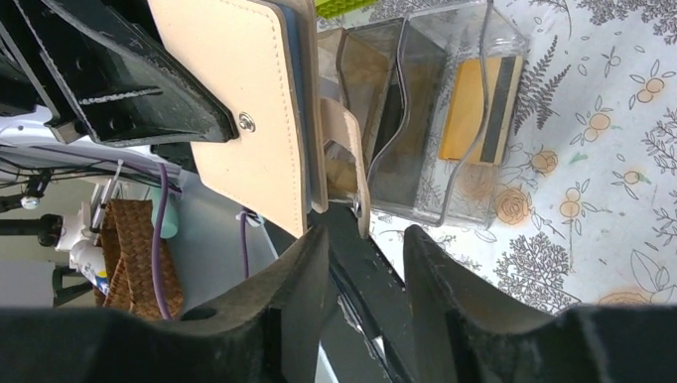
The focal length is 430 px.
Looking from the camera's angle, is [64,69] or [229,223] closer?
[64,69]

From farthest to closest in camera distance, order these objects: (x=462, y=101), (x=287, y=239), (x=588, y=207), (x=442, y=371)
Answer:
1. (x=287, y=239)
2. (x=462, y=101)
3. (x=588, y=207)
4. (x=442, y=371)

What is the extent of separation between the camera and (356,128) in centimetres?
16.9

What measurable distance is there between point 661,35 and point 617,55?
26mm

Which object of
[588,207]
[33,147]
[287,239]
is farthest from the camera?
[33,147]

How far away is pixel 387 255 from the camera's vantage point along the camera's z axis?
400 mm

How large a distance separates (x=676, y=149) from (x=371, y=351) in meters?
0.28

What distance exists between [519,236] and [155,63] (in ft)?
0.83

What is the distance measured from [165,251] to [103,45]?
26.44 inches

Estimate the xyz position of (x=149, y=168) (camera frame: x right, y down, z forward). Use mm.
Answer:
(-349, -44, 816)

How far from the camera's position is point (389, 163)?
36.5 centimetres

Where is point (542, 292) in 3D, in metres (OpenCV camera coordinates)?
(0.138, 0.068, 0.283)

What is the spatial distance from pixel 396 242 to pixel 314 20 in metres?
0.28

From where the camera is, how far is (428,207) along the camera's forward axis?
0.37 m

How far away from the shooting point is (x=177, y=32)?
6.65 inches

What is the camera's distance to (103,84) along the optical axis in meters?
0.21

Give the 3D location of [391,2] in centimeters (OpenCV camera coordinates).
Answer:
(5.8, -20.6, 45.9)

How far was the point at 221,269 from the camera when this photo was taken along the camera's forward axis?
0.66 meters

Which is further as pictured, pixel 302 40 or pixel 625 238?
pixel 625 238

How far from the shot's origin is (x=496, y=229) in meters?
0.32

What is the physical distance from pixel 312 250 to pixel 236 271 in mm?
530

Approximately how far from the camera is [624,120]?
0.26 metres

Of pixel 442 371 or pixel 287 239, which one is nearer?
pixel 442 371
